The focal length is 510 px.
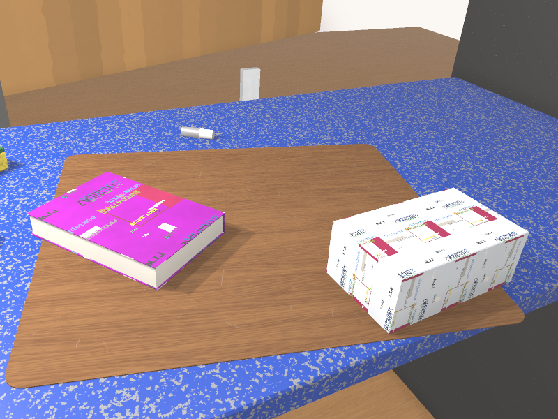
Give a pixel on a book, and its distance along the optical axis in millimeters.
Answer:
(129, 228), 522 millimeters

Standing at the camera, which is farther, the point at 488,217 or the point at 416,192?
the point at 416,192

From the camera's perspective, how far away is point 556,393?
109.4 centimetres

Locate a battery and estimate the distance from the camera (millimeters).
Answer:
[197, 133], 781 millimeters

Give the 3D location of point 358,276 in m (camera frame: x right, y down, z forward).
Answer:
(0.074, 0.063, 0.474)

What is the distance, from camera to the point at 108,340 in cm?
42.6

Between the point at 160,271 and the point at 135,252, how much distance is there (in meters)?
0.031

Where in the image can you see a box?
[423, 256]

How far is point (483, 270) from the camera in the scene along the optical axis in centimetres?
48.5

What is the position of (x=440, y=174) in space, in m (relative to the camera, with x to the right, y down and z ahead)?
(0.232, -0.050, 0.733)

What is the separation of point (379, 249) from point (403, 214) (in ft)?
0.234

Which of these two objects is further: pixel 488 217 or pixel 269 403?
pixel 488 217

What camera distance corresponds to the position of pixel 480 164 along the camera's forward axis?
2.534 feet

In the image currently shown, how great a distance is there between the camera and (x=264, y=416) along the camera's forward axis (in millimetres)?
398

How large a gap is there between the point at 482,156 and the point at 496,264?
0.353 m

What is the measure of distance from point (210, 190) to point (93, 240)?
0.188m

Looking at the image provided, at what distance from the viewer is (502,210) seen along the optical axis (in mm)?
656

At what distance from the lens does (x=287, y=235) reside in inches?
22.65

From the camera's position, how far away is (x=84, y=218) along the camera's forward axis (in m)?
0.531

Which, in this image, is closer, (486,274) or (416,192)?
(486,274)
